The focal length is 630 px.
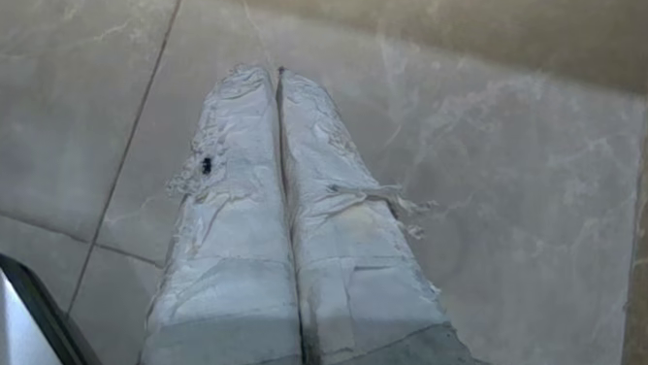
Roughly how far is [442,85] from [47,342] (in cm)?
50.3

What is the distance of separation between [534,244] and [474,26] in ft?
0.836

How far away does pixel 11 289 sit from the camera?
43.6 centimetres

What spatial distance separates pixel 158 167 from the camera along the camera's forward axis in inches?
27.12

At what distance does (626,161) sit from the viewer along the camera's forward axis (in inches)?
29.16

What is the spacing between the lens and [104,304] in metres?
0.651

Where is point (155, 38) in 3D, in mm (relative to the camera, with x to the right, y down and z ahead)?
(-200, -172, 724)

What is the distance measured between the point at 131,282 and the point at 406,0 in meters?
0.455

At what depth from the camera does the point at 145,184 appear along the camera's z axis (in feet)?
2.239

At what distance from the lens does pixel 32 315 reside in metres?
0.441

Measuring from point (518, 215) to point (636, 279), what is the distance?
0.409ft

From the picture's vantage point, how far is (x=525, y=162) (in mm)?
730

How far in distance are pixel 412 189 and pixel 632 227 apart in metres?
0.228

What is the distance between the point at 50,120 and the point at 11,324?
325 millimetres

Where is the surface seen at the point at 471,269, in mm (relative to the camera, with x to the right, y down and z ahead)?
(150, 88, 698)

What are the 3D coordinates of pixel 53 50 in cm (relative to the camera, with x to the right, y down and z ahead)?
(-32.3, -15.7, 70.8)

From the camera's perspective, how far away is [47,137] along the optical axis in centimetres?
68.3

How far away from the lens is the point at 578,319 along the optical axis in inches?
27.47
